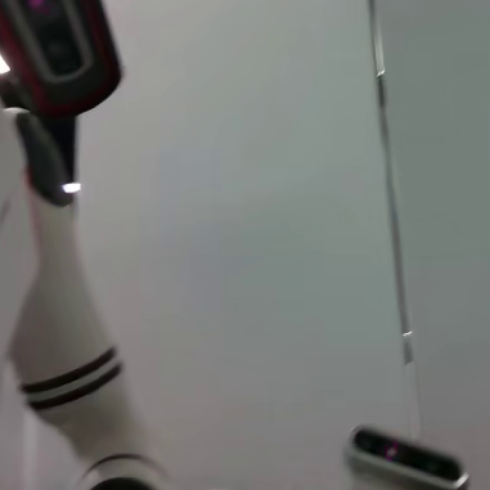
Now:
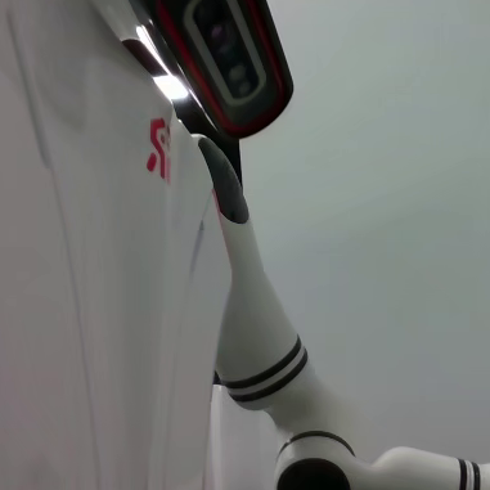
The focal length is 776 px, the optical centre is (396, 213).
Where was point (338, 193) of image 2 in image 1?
[180, 195]
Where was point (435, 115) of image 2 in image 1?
[288, 127]
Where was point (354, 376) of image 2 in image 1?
[174, 385]
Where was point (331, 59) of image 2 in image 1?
[187, 57]
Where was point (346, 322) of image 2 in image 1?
[172, 328]
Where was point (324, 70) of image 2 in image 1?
[179, 67]
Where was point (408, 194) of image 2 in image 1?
[252, 203]
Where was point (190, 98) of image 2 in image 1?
[7, 71]
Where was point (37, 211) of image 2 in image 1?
out of view
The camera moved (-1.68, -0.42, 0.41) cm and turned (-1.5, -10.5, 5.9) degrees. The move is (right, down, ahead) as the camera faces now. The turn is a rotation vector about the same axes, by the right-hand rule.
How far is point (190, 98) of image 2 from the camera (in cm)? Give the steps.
Same point in image 1: (7, 71)
Lens distortion: too large to triangulate
Estimated depth ≈ 36.9 cm
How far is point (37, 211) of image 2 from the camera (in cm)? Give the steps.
Same point in image 1: out of view, so can't triangulate
Estimated depth ≈ 24.7 cm
